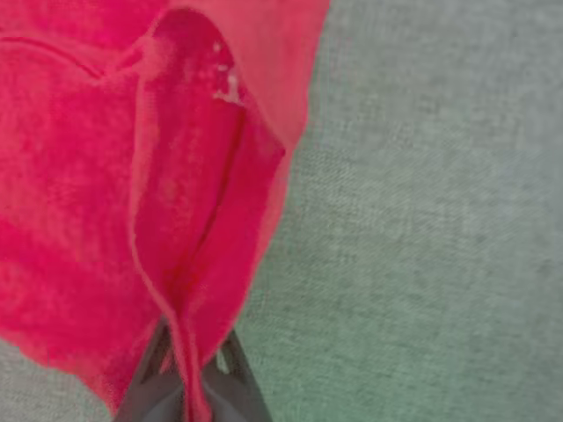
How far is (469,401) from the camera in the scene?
123mm

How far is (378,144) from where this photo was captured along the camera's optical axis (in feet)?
0.410

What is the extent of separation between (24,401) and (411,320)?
0.112m

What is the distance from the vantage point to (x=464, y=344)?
0.406ft

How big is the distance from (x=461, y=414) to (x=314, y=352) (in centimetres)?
4.2

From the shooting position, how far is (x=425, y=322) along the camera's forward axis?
0.404 feet

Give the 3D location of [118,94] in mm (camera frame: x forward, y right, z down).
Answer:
(104, -41, -30)

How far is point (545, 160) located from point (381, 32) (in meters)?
0.055

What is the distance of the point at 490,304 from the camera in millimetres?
125

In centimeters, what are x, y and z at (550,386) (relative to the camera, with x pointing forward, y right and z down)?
(12.5, 6.9, 4.6)

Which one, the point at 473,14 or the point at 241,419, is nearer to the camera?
the point at 241,419

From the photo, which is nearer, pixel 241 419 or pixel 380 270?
pixel 241 419

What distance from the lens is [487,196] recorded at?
0.417 ft

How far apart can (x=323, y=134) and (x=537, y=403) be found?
9.0cm

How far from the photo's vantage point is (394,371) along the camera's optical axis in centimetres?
12.2

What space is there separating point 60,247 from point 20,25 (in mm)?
61

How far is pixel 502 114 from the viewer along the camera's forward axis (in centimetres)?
13.0

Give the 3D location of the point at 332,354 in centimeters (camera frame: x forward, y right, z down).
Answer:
(12.0, 1.3, 3.9)

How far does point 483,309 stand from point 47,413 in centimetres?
12.5

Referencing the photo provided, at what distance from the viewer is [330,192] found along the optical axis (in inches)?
4.82
